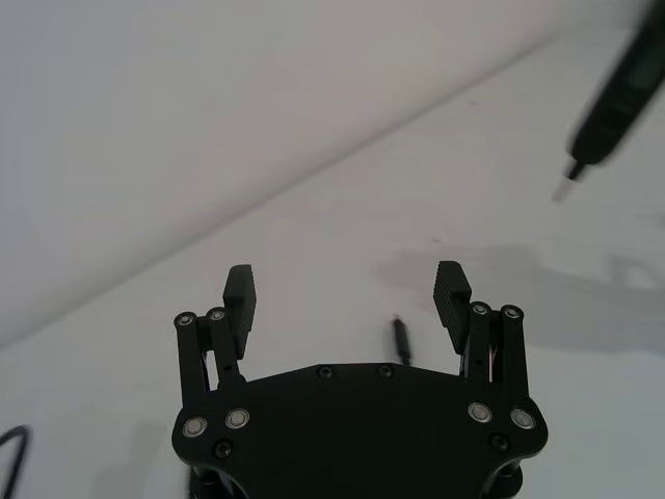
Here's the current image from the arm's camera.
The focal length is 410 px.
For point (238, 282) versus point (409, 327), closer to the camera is point (238, 282).
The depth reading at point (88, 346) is thirty-two centimetres.
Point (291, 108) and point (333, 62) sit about seven centimetres from each other.
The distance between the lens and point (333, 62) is forty-seven centimetres.
